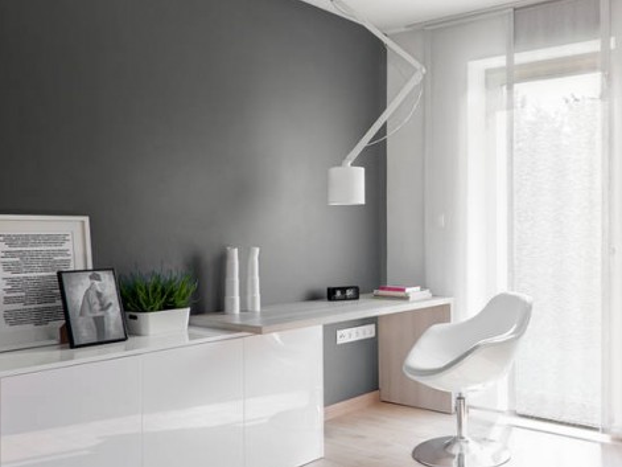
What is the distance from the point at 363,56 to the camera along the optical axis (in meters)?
4.47

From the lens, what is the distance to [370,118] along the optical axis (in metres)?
4.52

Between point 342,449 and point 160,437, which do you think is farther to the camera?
point 342,449

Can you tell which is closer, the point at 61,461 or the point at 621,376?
the point at 61,461

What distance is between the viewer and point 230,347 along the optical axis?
3.07 m

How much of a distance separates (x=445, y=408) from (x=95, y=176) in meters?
2.43

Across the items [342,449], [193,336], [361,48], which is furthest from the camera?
[361,48]

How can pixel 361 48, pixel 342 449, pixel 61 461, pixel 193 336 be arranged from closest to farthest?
pixel 61 461 < pixel 193 336 < pixel 342 449 < pixel 361 48

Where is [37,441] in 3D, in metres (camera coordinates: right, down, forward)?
(-0.88, 0.69, 2.50)

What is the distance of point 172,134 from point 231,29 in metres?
0.71

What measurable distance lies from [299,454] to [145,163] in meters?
1.57

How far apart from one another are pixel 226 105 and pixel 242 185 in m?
0.44

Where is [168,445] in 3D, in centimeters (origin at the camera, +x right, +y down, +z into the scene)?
(-54, 83, 286)

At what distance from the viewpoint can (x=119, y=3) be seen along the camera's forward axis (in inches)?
127

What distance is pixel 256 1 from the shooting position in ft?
12.5

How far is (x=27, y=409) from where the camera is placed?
8.10ft

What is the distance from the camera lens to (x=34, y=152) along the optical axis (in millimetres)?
2969

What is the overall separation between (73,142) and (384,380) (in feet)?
8.04

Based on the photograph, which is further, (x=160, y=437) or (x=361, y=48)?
(x=361, y=48)

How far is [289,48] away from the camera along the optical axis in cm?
399

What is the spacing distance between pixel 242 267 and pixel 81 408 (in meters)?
1.33

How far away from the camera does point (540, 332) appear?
12.3ft

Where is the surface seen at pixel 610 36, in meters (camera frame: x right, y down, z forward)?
(1.65, -1.09, 3.39)
